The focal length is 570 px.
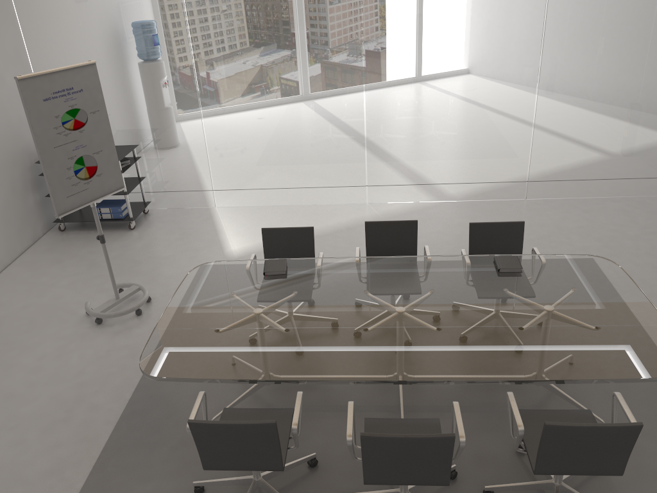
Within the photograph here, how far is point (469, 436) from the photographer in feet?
11.6

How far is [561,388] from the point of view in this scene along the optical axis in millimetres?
3875

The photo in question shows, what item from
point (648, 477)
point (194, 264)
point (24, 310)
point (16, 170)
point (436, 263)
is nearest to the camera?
point (648, 477)

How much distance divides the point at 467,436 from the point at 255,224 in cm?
374

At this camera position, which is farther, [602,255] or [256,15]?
[256,15]

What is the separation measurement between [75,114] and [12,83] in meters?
2.42

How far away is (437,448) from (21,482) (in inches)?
100

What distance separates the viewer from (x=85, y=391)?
4128 millimetres

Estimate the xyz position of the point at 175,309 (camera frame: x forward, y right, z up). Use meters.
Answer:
(3.69, -0.99, -0.41)

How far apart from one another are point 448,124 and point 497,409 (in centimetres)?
364

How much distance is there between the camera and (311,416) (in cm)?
377

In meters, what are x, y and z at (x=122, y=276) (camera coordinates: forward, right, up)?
(5.62, -2.03, -0.30)

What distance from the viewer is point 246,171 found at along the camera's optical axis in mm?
6832

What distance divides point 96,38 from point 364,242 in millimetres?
3684

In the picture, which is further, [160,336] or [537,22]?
[537,22]

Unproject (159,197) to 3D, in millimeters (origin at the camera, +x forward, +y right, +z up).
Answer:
(7067, -2100, 610)

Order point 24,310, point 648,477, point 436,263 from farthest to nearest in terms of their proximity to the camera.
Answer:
1. point 24,310
2. point 436,263
3. point 648,477

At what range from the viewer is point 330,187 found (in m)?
6.86

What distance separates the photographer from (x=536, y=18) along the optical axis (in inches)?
231

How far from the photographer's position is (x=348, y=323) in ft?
11.3

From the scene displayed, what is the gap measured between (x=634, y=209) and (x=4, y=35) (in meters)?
7.07

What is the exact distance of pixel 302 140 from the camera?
21.7ft

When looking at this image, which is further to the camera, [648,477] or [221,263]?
[221,263]
